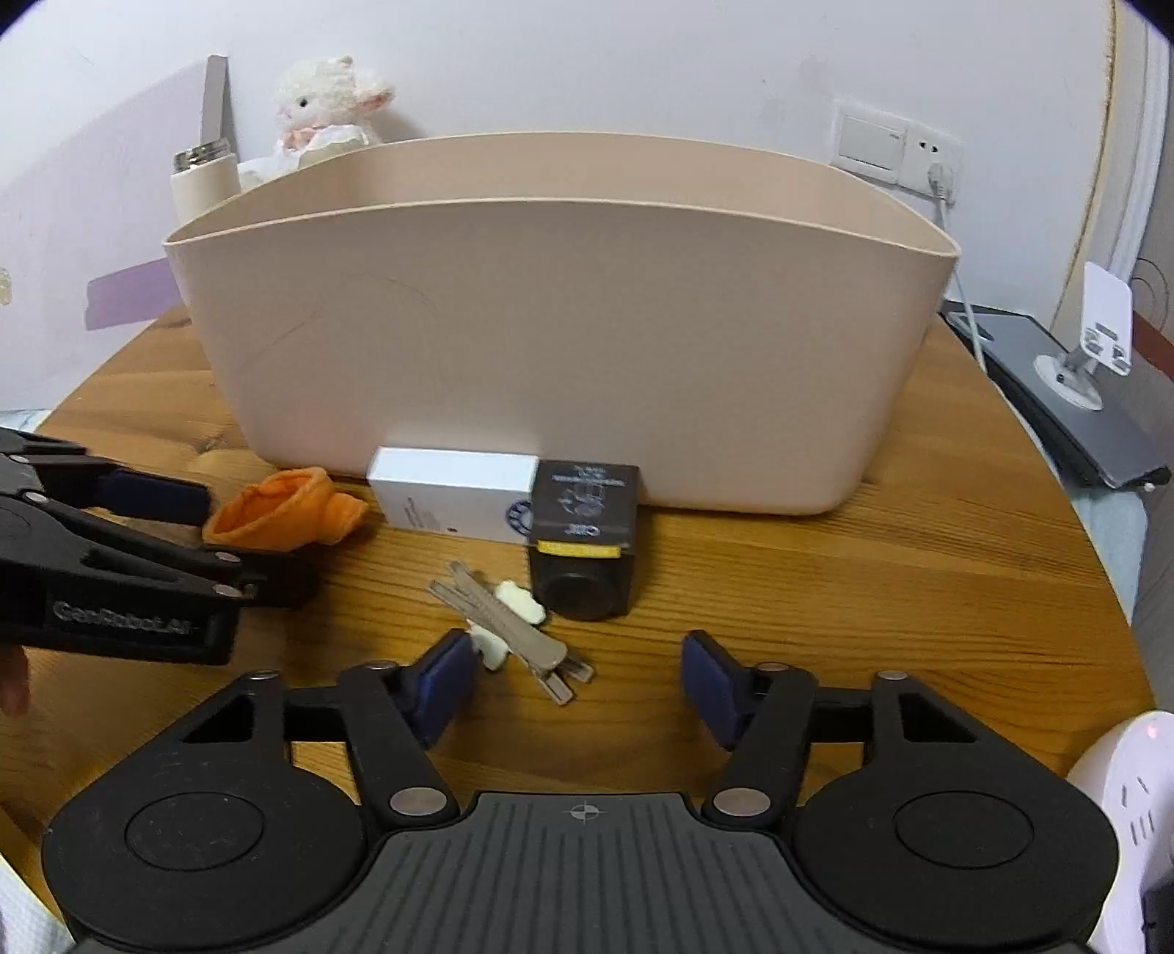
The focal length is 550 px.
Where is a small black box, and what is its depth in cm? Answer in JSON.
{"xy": [580, 505], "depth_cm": 17.1}
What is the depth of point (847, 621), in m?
0.18
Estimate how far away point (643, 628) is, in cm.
17.7
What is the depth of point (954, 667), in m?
0.16
